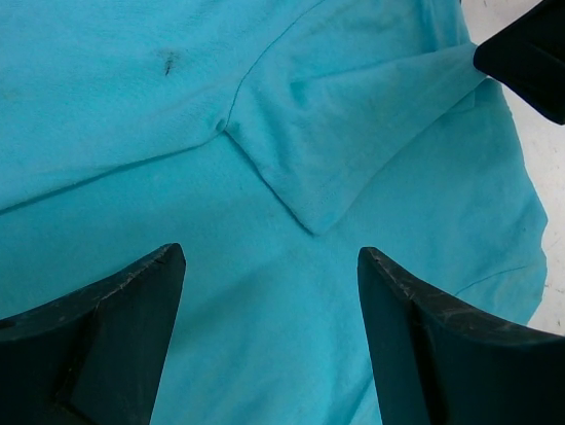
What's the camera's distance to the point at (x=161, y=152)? 179 millimeters
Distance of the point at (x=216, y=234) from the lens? 198 millimeters
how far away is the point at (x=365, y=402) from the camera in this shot 231 millimeters
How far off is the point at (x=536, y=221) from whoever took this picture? 283 millimeters
